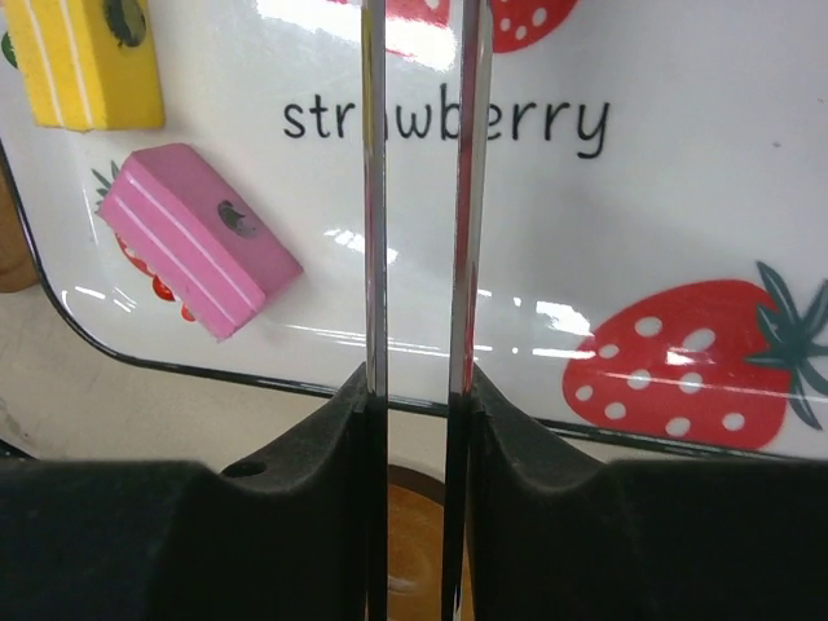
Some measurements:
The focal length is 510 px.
(1) Let me check the distance from the yellow slice at [84, 58] to the pink slice at [194, 239]. (in m) A rough figure will do.
Solution: 0.06 meters
(2) What's the pink slice at [194, 239]'s width? (in m) A rough figure will do.
Solution: 0.04 meters
(3) What is the longest dimension of the pink slice at [194, 239]? (in m) A rough figure will do.
Solution: 0.07 meters
